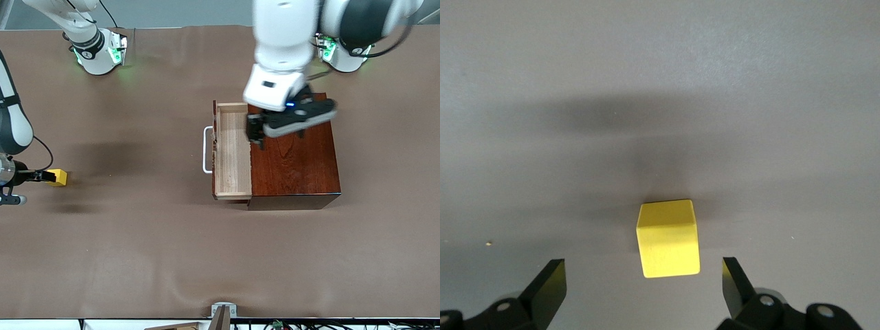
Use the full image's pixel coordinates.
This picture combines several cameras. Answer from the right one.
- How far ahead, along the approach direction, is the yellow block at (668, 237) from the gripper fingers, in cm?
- ~5.5 centimeters
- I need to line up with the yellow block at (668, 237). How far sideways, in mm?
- right by 17 millimeters
